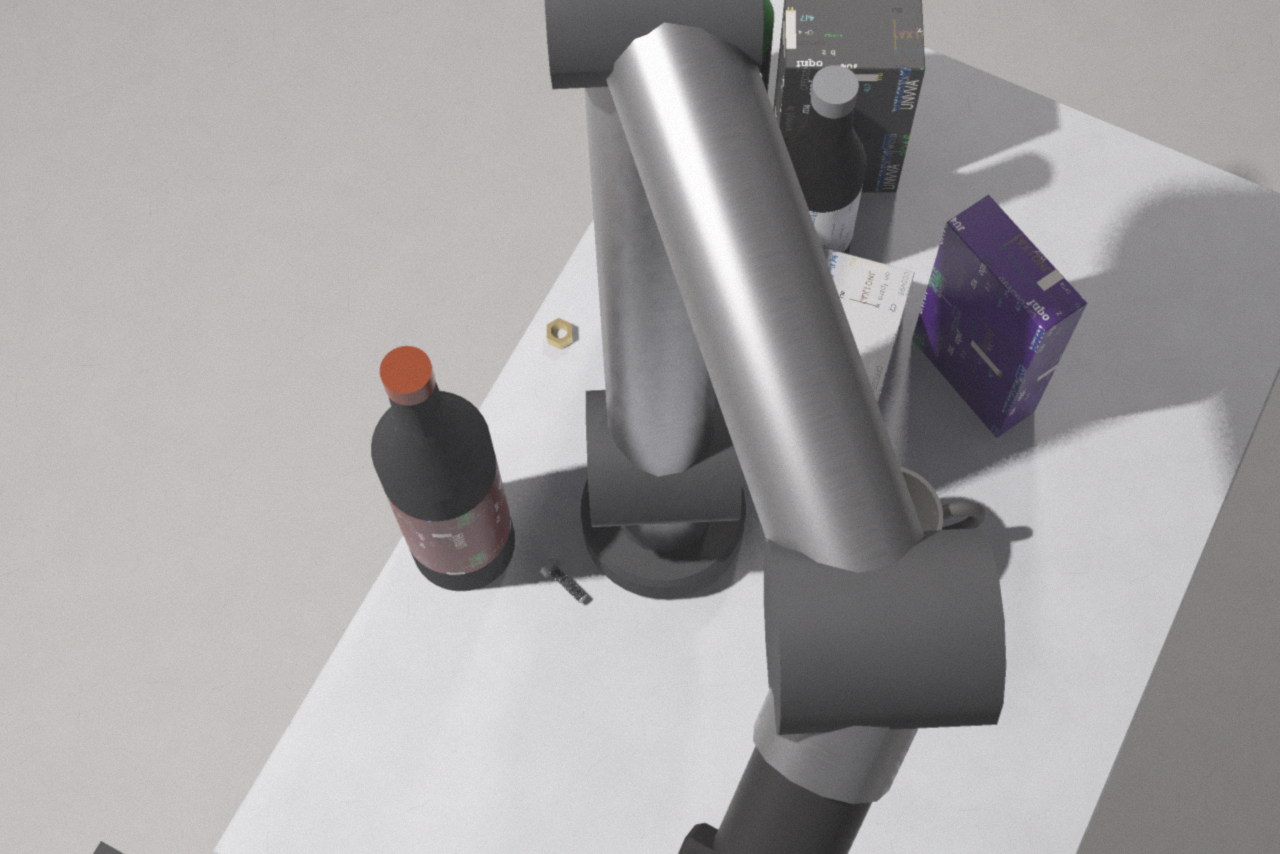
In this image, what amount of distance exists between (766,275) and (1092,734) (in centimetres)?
57.9

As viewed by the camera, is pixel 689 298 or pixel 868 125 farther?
pixel 868 125

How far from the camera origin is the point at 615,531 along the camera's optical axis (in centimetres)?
124.0

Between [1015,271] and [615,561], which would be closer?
[1015,271]

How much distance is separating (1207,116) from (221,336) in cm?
134.5

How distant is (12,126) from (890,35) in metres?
1.56

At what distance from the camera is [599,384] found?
1323mm

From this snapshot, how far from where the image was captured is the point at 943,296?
1.24 m

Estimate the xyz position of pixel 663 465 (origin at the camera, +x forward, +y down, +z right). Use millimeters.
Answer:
(1104, 24, 15)

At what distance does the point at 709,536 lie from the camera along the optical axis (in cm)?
123.8

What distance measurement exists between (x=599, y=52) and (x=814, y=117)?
0.40m

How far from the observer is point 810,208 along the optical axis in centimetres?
124.2

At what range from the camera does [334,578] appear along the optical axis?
2.14 m

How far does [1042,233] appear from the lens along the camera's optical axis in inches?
53.79

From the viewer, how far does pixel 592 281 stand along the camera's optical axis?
1.36 metres

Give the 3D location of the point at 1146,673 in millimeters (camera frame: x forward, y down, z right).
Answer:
(1231, 173, 355)

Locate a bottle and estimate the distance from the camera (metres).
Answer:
[830, 157], 1.199 metres

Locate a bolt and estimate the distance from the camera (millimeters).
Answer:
(562, 579), 1252 millimeters
